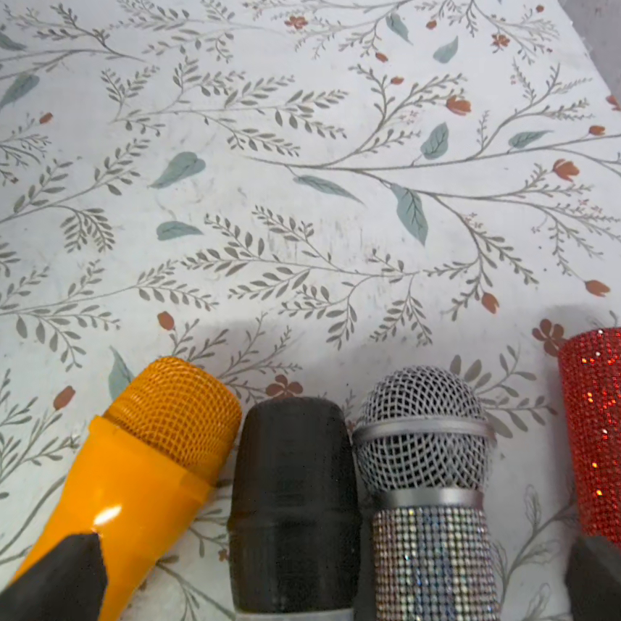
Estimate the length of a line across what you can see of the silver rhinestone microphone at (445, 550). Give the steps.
Actual size: about 3.8 cm
Opposite edges: (373, 556), (489, 547)
Size in the image = sqrt((489 - 373)^2 + (556 - 547)^2) = 116 px
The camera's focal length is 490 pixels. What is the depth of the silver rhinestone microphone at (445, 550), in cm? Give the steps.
Depth = focal length * actual size / size in the image = 490 * 3.8 / 116 = 16.1 cm
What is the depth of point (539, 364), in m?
0.226
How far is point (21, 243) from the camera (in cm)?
24.2
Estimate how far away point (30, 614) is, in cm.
7.5
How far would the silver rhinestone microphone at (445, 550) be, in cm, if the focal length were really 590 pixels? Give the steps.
Depth = focal length * actual size / size in the image = 590 * 3.8 / 116 = 19.3 cm
